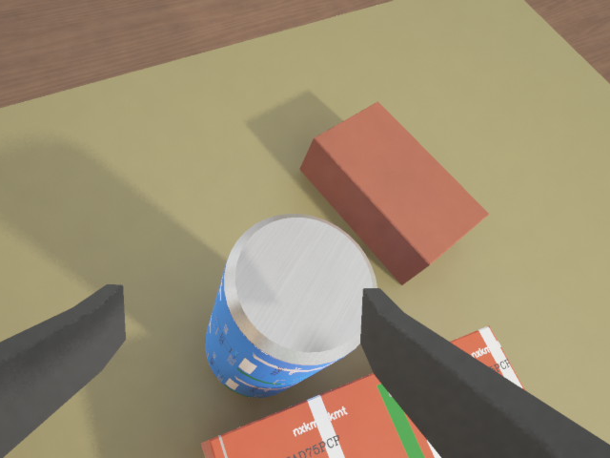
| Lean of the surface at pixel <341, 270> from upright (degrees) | 90° |
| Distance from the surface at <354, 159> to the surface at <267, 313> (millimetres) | 178 mm |
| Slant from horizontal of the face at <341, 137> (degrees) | 0° |
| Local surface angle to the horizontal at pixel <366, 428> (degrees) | 0° |
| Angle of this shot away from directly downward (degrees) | 31° |
